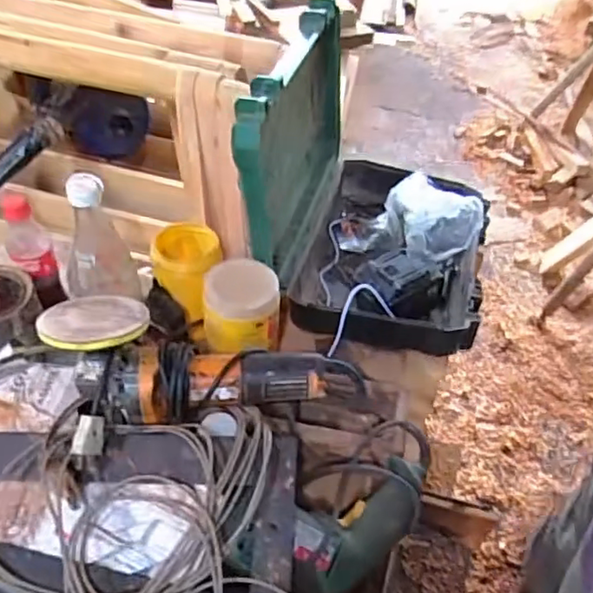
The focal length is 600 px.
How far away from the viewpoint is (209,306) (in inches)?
27.83

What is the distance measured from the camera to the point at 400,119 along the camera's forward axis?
260.9cm

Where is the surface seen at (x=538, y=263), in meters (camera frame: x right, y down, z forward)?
(0.849, -0.114, 2.072)

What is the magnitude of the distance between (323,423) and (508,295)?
145.0 cm

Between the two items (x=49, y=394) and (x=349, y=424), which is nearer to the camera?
(x=49, y=394)

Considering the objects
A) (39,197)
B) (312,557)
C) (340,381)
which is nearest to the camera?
(312,557)

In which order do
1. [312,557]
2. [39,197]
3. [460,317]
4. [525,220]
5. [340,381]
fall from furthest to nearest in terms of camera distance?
[525,220] > [39,197] > [460,317] > [340,381] > [312,557]

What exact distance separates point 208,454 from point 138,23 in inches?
24.86

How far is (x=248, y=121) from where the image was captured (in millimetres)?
652

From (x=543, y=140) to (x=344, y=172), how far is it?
6.308 ft

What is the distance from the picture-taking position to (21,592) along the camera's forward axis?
0.551 meters

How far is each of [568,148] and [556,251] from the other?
0.730 metres

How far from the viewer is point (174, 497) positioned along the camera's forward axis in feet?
1.930

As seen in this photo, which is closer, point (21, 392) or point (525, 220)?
point (21, 392)

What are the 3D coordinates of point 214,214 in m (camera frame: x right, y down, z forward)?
(-0.116, -0.115, 0.864)

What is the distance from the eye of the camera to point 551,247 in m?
2.068

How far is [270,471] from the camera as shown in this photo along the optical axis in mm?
593

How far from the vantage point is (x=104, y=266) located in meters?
0.731

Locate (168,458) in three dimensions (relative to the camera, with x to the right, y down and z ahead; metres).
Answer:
(-0.130, 0.165, 0.603)

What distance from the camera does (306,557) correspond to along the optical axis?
1.886ft

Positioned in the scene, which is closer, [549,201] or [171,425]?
[171,425]

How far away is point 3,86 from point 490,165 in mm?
1926

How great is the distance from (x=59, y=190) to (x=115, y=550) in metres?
0.799
